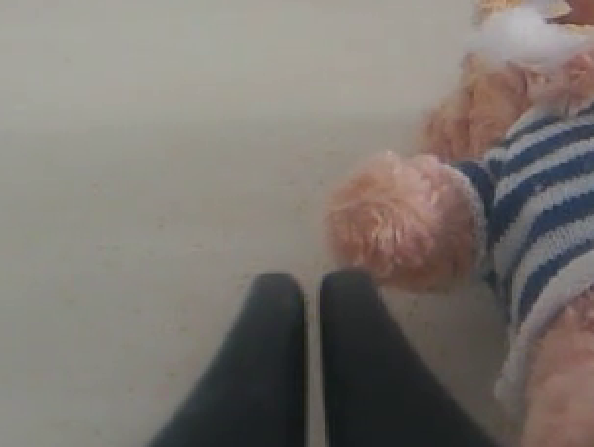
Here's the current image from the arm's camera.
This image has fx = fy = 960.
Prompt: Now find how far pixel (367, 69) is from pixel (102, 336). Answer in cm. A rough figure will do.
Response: 22 centimetres

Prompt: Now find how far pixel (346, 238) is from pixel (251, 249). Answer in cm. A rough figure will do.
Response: 11 centimetres

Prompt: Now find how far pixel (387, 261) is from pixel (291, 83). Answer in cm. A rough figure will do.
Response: 23 centimetres

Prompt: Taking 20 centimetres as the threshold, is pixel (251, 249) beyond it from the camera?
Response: Yes

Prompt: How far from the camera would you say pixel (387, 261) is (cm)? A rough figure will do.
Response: 30 centimetres

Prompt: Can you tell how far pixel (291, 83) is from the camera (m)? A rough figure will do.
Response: 0.52 metres

